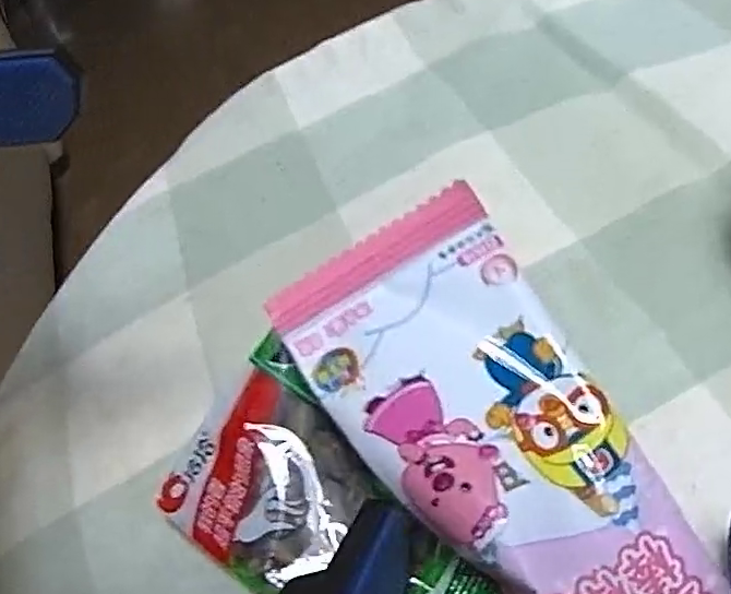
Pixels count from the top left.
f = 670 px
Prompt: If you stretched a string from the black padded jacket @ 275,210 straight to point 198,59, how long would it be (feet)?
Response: Can't see any black padded jacket.

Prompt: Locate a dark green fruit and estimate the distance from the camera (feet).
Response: Not found.

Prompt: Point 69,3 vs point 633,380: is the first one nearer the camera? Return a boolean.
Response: False

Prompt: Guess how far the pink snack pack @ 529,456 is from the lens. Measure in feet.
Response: Approx. 0.4 feet.

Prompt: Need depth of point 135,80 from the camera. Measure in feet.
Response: Approx. 5.2 feet.

